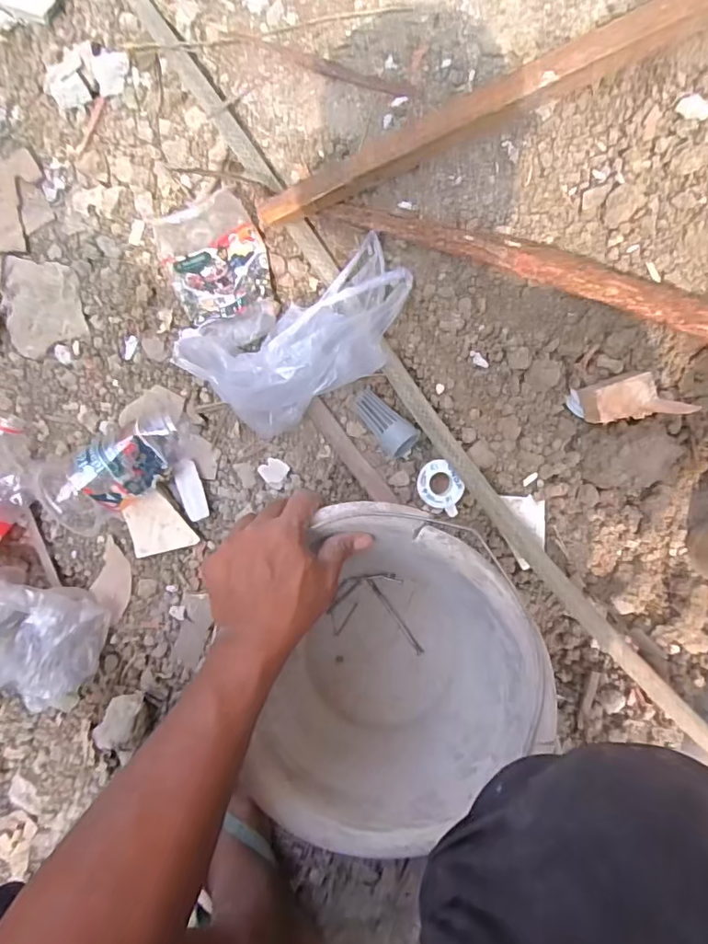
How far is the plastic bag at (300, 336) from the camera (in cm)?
51.8
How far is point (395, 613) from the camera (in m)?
0.57
